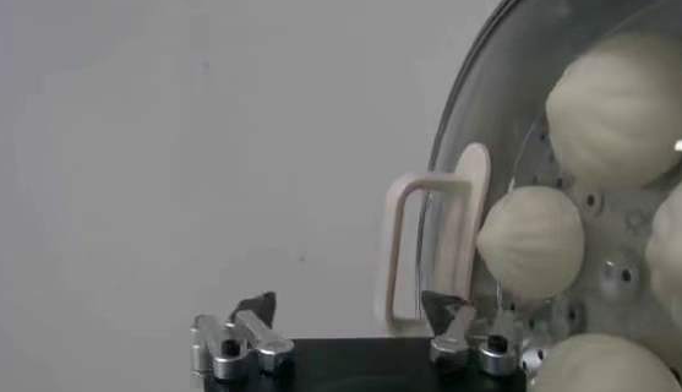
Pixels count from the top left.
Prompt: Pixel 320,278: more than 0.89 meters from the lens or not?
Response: No

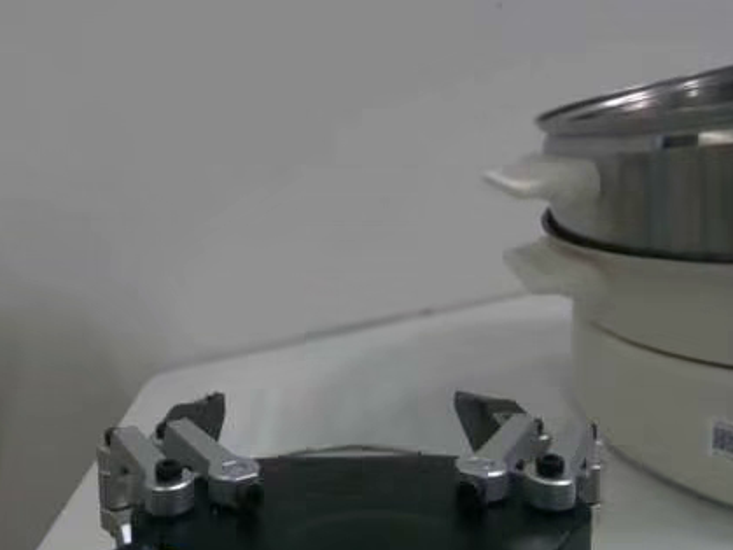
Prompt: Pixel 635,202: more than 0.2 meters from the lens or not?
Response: Yes

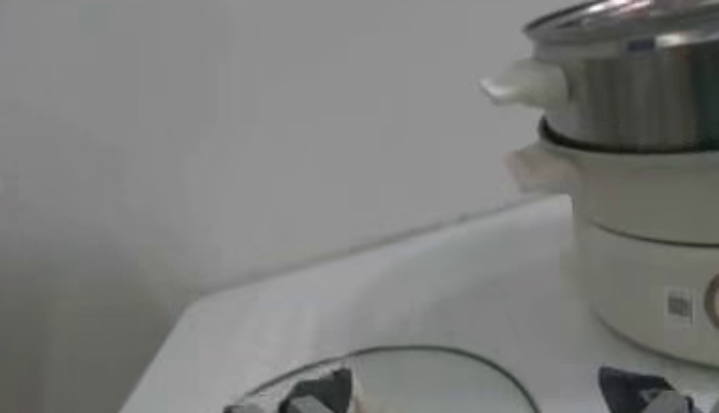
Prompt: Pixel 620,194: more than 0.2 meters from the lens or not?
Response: Yes

